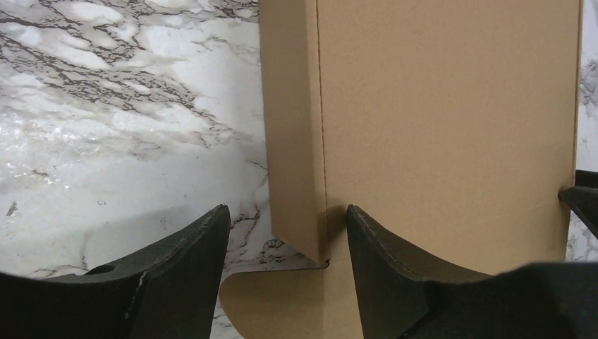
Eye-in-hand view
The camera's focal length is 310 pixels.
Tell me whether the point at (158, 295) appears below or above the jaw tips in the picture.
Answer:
The point at (158, 295) appears below the jaw tips in the picture.
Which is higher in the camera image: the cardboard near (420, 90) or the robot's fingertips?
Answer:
The cardboard near (420, 90) is higher in the camera image.
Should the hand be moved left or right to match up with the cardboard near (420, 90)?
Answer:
From what I can see, right.
